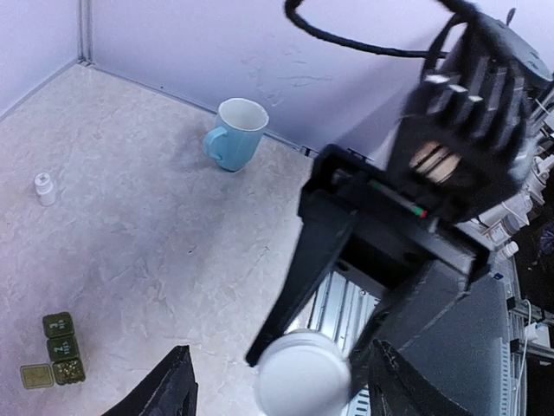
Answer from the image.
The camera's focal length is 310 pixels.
Give the pixel coordinates of a small white vial.
<44, 187>
Is the pale blue mug at <235, 132> found on the right side of the jaws from the camera's view? Write 1 for yes and 0 for no.
0
containers visible? Write 1 for yes and 0 for no.
1
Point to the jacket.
No jacket visible.
